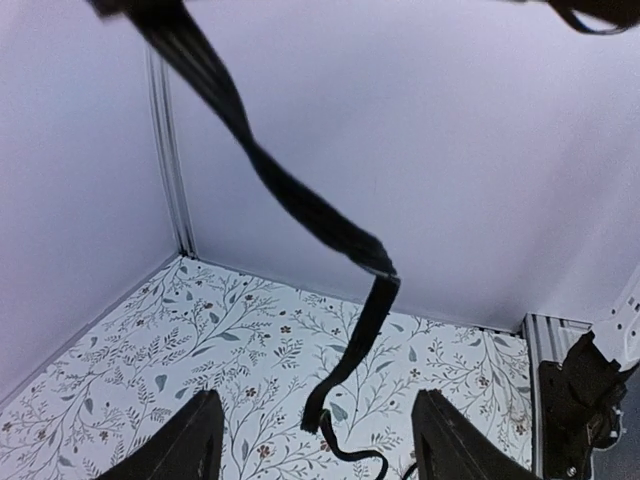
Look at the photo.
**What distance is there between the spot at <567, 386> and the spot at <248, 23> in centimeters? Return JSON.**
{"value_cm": 69.8}

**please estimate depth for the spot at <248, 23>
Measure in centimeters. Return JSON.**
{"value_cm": 47.2}

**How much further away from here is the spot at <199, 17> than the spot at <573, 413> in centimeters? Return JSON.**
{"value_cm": 19.3}

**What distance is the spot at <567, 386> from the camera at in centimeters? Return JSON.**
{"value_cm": 31.8}

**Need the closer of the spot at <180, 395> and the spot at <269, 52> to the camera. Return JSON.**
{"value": "spot at <180, 395>"}

